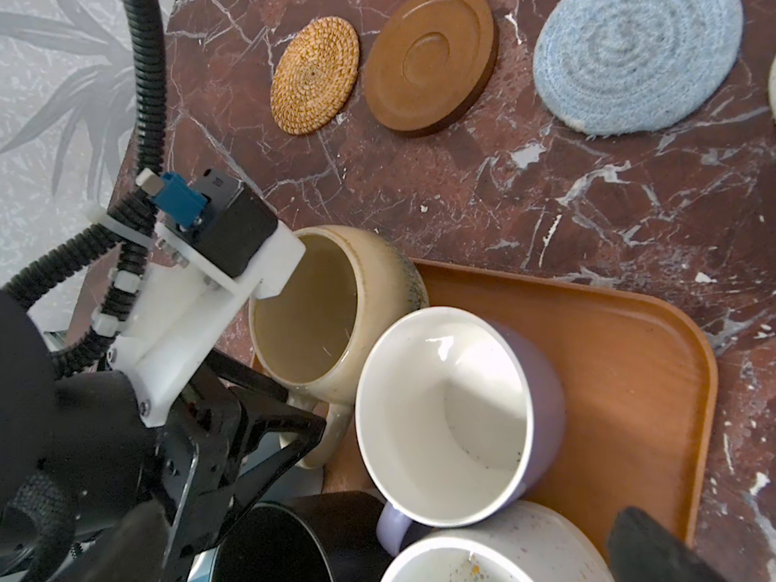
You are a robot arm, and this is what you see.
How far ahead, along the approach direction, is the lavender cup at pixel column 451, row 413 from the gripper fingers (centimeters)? 13.9
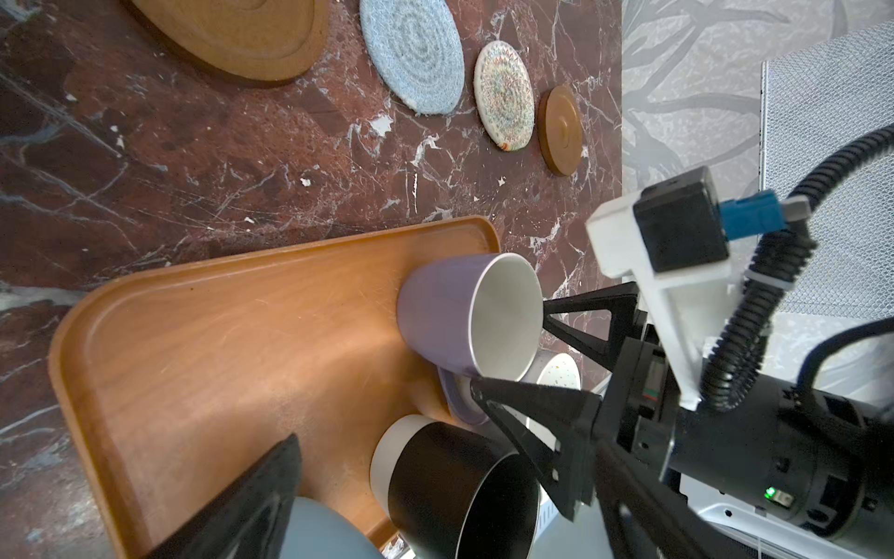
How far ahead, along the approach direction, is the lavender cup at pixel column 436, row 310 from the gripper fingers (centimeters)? 12.5
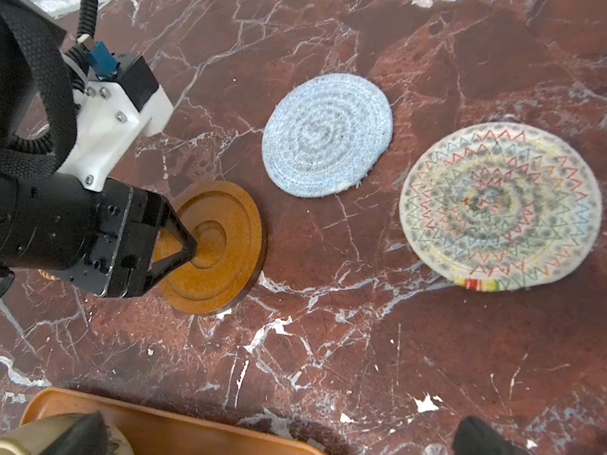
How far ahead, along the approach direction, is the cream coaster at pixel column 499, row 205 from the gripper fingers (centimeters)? 13.8
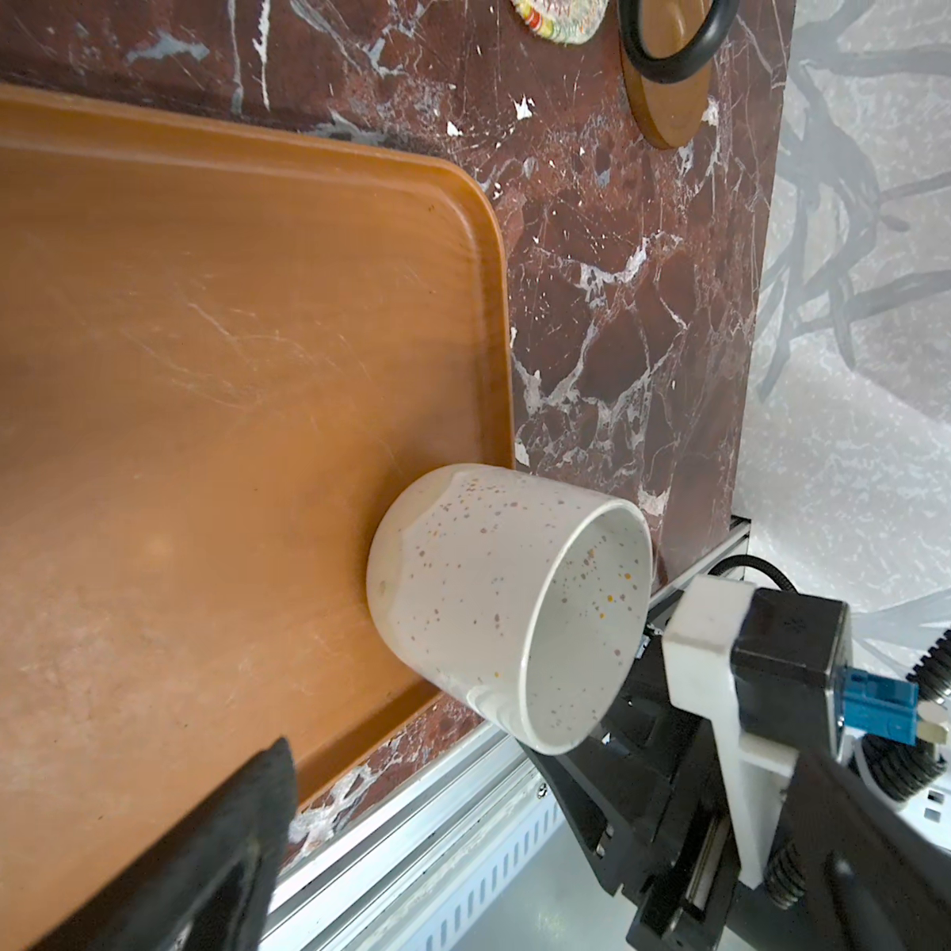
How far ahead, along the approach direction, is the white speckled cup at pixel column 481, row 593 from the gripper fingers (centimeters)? 7.5
